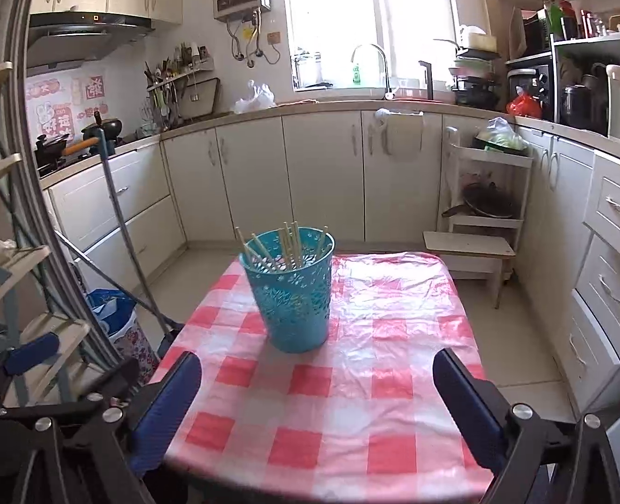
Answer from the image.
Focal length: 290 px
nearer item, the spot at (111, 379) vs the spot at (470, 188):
The spot at (111, 379).
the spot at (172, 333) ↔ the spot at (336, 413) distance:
78.1 centimetres.
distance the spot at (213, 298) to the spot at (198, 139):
115.4 centimetres.
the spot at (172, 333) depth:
89.7 centimetres.
